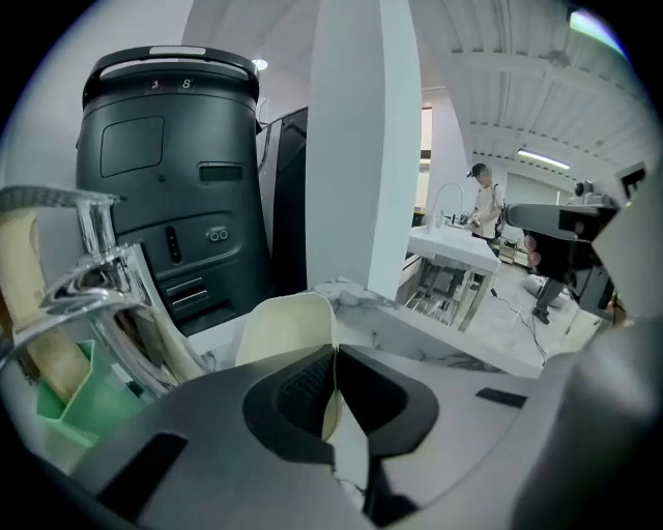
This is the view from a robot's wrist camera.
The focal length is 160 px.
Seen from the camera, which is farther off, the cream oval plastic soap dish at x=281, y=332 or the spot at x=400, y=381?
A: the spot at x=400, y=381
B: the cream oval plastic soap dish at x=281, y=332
B
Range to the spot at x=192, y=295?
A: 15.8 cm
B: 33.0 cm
B
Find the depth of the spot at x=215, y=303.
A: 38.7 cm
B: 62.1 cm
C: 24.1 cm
A
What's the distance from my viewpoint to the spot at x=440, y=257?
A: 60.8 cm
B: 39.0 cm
A
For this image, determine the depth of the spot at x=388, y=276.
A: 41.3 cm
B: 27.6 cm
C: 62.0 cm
A
